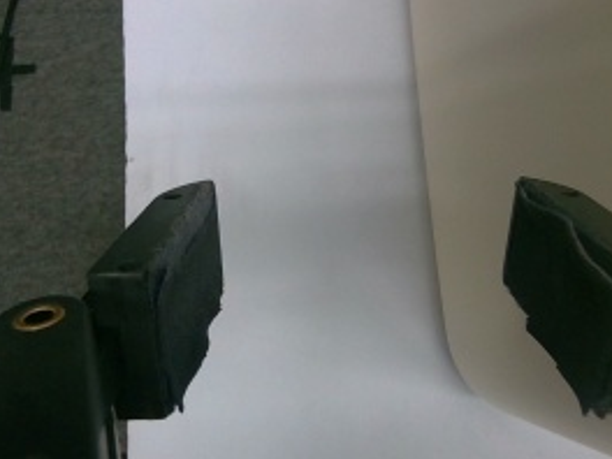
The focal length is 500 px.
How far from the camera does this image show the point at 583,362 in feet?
0.27

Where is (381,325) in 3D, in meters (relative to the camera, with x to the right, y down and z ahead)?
(0.032, 0.041, 0.213)

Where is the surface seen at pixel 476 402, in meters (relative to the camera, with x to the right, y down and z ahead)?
(0.072, 0.073, 0.207)

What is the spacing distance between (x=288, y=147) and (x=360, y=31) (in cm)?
6.9

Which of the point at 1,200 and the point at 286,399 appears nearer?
the point at 286,399

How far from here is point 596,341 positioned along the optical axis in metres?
0.08

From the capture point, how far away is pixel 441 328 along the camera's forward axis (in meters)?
0.21

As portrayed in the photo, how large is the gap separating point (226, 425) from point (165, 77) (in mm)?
154

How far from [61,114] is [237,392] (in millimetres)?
840

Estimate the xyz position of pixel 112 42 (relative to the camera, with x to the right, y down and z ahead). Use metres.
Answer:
(-0.350, -0.338, 0.933)

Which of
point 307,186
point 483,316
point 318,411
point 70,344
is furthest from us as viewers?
point 307,186

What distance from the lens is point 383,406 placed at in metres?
0.20

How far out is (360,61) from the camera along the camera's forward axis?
0.24 metres

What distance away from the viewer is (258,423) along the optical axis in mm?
202

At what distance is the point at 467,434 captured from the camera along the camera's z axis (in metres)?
0.20

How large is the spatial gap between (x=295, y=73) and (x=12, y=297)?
2.518 feet

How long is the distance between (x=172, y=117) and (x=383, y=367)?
143mm

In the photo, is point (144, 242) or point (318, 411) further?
point (318, 411)

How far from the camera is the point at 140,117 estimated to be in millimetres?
228

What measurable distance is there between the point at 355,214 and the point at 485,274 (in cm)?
6.6

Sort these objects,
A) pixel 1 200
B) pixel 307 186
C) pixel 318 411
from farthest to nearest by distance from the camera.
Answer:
pixel 1 200, pixel 307 186, pixel 318 411

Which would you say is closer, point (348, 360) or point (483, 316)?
point (483, 316)

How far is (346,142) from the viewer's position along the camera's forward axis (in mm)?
230
